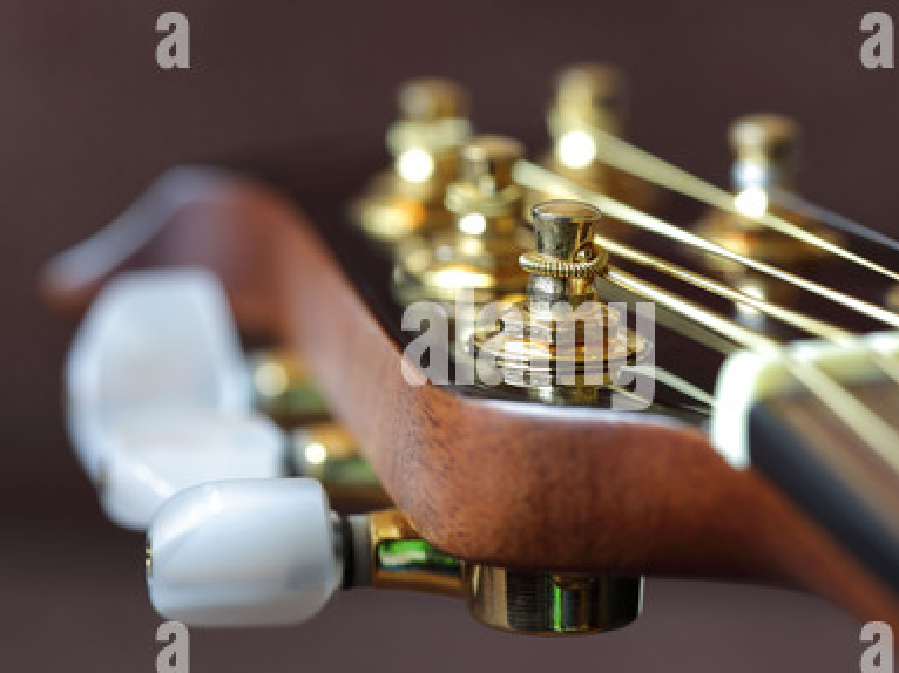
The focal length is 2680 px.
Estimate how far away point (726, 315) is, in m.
0.226
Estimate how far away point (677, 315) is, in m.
0.226
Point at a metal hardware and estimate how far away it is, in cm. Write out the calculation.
Pixel: (557, 374)
Endpoints: (552, 631), (566, 200)
Apparent span = sqrt((566 - 552)**2 + (631 - 200)**2) = 431 px
Real span ~ 3.5 cm
Depth = focal length * real span / apparent span = 2680 * 3.5 / 431 = 21.8 cm
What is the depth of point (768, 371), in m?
0.206
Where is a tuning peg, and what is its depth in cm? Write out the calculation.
Pixel: (334, 554)
Endpoints: (151, 540), (639, 606)
Apparent span = sqrt((639 - 151)**2 + (606 - 540)**2) = 492 px
Real span ~ 4.0 cm
Depth = focal length * real span / apparent span = 2680 * 4.0 / 492 = 21.8 cm
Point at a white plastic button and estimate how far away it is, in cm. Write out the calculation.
Pixel: (245, 554)
Endpoints: (149, 566), (339, 542)
Apparent span = sqrt((339 - 149)**2 + (566 - 542)**2) = 192 px
Real span ~ 1.6 cm
Depth = focal length * real span / apparent span = 2680 * 1.6 / 192 = 22.3 cm
